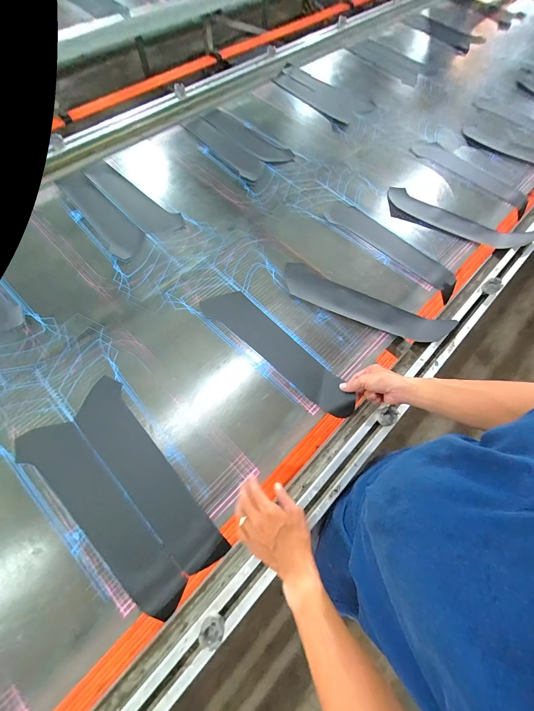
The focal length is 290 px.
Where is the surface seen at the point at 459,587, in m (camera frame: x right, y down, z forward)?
(0.139, 0.168, 0.209)

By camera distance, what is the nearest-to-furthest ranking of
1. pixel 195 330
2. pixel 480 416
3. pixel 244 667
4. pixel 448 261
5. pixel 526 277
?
pixel 480 416
pixel 195 330
pixel 448 261
pixel 244 667
pixel 526 277

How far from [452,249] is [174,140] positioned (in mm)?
1099

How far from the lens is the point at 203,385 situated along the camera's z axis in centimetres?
67.8

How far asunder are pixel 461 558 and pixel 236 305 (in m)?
0.660

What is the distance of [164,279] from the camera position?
2.649 ft

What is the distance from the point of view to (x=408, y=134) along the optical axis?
105.8 centimetres

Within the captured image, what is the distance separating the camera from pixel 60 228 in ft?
2.791

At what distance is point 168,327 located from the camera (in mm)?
735

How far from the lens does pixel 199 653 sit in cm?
46.0

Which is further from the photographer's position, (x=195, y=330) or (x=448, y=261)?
(x=448, y=261)

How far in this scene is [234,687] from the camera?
1099 millimetres

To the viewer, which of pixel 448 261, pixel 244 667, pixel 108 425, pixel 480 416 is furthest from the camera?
pixel 244 667

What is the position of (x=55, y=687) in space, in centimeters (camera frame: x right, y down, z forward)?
(-34.5, 54.3, 47.2)

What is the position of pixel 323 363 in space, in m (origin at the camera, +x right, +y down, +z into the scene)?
(0.138, 0.019, 0.713)

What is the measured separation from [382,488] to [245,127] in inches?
53.33

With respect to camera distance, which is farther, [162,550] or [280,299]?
[280,299]

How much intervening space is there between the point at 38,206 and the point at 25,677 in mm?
1092

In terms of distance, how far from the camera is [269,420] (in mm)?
658

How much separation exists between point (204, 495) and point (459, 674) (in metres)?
0.481

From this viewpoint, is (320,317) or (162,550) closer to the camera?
(162,550)

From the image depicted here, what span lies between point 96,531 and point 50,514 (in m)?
0.095

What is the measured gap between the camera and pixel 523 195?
957 mm
